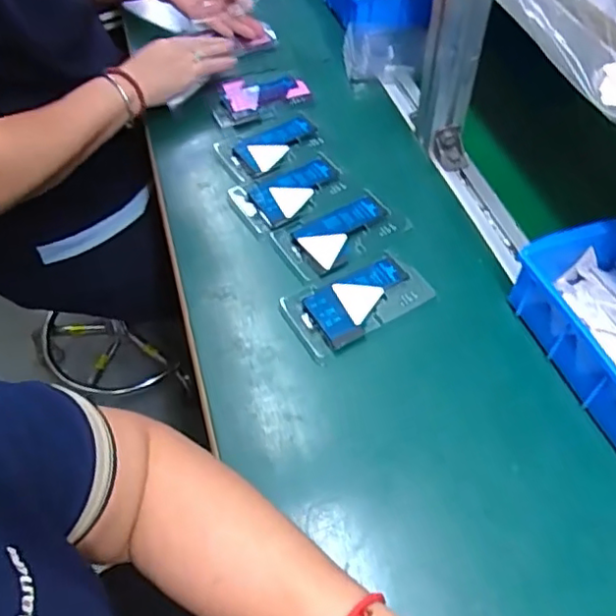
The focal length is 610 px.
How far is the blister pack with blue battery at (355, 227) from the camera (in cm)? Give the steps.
Edge pixels: (290, 268), (404, 218)
Actual span ≈ 12.4 cm
Span in pixels = √((404 - 290)² + (268 - 218)²) = 124 px
Distance from the camera = focal length · actual span / span in pixels = 610 · 12.4 / 124 = 61.0 cm
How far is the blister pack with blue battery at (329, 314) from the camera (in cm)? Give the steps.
Edge pixels: (297, 334), (413, 267)
Actual span ≈ 12.1 cm
Span in pixels = √((413 - 297)² + (334 - 267)²) = 134 px
Distance from the camera = focal length · actual span / span in pixels = 610 · 12.1 / 134 = 55.1 cm
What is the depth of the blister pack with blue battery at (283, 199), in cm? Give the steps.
Edge pixels: (237, 210), (339, 172)
Actual span ≈ 11.5 cm
Span in pixels = √((339 - 237)² + (210 - 172)²) = 109 px
Distance from the camera = focal length · actual span / span in pixels = 610 · 11.5 / 109 = 64.4 cm
